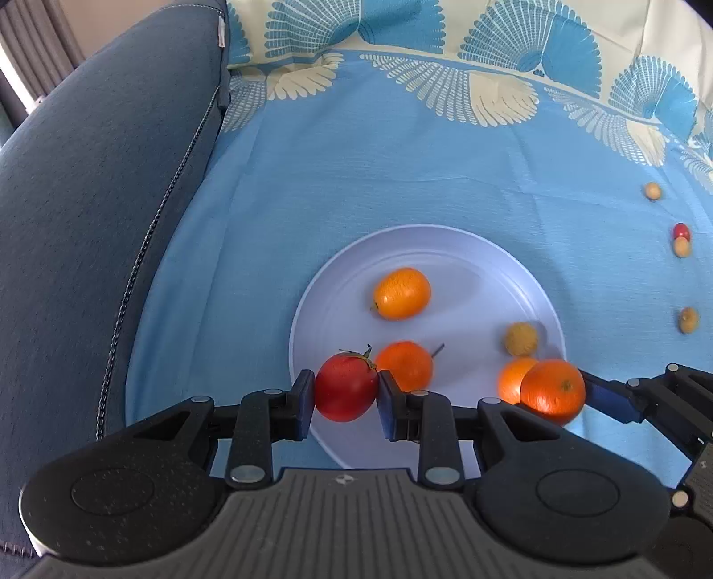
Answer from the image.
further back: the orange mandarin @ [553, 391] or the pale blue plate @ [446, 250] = The pale blue plate
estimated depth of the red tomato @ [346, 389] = 131 millimetres
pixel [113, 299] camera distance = 204 millimetres
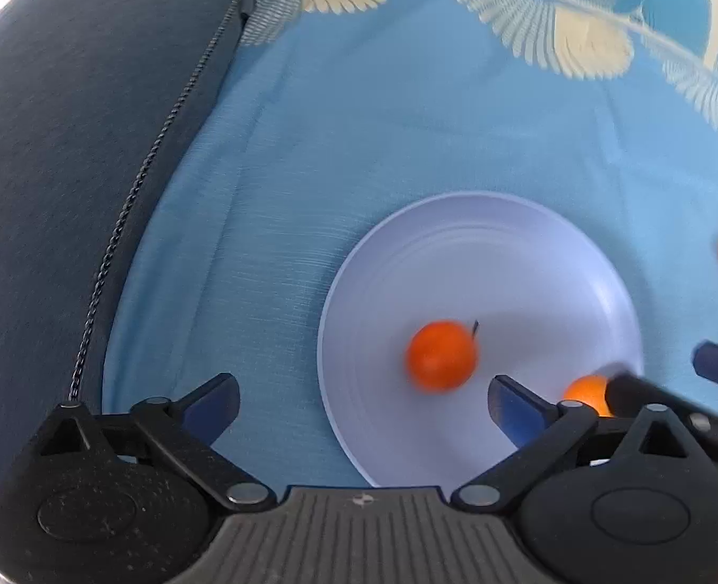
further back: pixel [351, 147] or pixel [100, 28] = Pixel [351, 147]
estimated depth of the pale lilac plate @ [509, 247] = 235 millimetres
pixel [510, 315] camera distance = 224 millimetres
